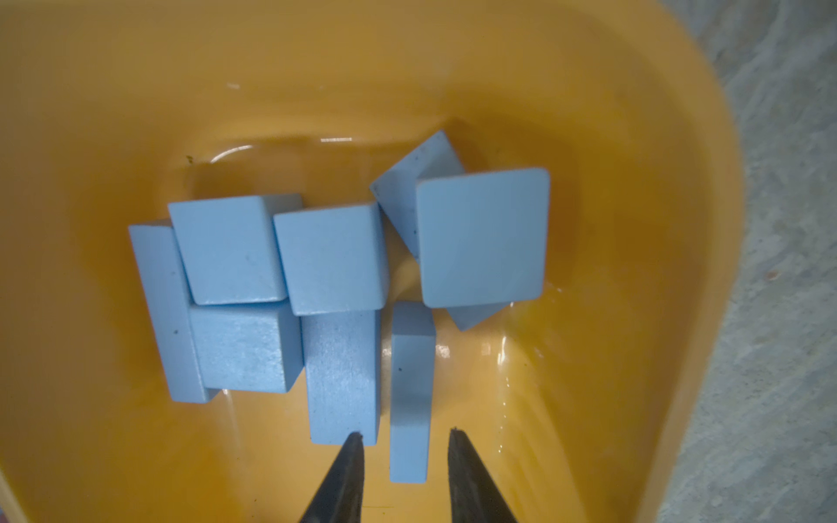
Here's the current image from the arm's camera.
[INFO] true distance the narrow blue brick at [407, 394] to the blue building block at [333, 258]: 5 cm
[INFO] depth to the narrow blue brick at [407, 394]: 10 cm
